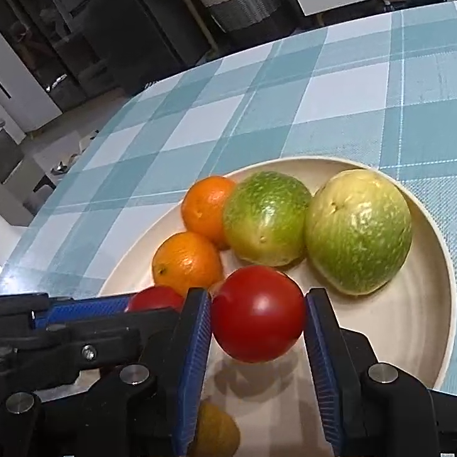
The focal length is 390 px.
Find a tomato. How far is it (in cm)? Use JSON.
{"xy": [257, 310], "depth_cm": 10.6}
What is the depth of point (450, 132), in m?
0.229
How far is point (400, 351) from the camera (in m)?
0.150
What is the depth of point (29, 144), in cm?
304.0
